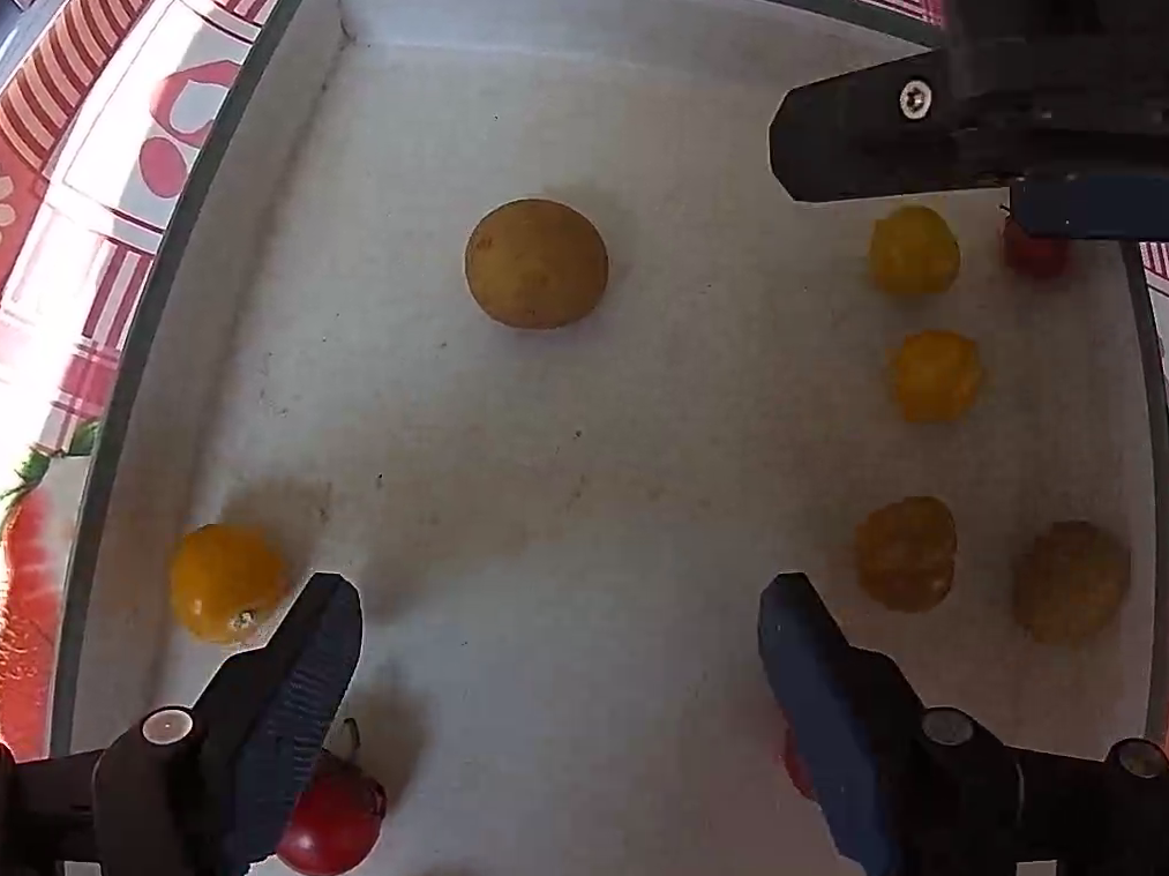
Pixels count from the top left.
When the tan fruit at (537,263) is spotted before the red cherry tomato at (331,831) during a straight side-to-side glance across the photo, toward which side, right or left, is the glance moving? Left.
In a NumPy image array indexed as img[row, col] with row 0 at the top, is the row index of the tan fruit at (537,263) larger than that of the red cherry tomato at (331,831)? No.
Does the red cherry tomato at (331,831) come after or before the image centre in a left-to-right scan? Before.
